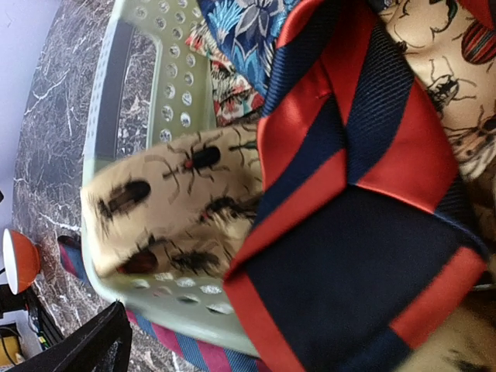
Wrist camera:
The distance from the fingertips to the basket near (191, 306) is 2 centimetres.
